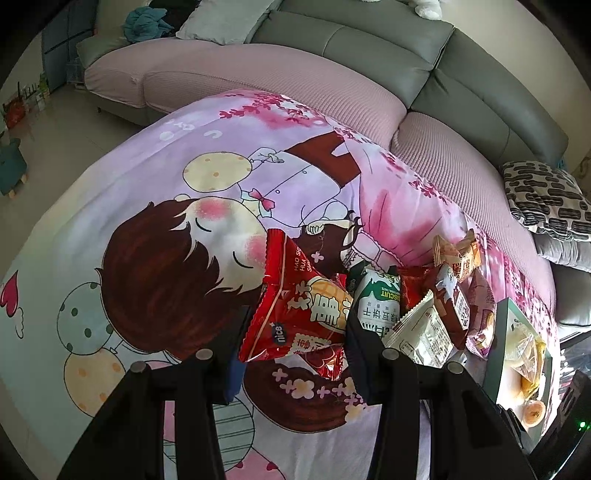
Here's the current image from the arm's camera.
**Question:** Of point <186, 337> and point <201, 191>, which is a longer way from the camera?
**Answer:** Point <201, 191> is more distant.

**Question:** How much more distant than point <234, 244> is point <245, 87>?
**Answer:** Point <245, 87> is 21 cm farther back.

**Question:** What's the length of the vector from point <167, 348> to point <201, 191>?
**Answer:** Close to 13 cm.

**Question:** What distance is point <302, 321> from the camera at?
**Answer:** About 10 cm from the camera.

**Question:** camera to point <276, 164> distance pls
**Answer:** Around 22 cm.

**Question:** Point <167, 348> — depth?
**Answer:** Its depth is about 13 cm.

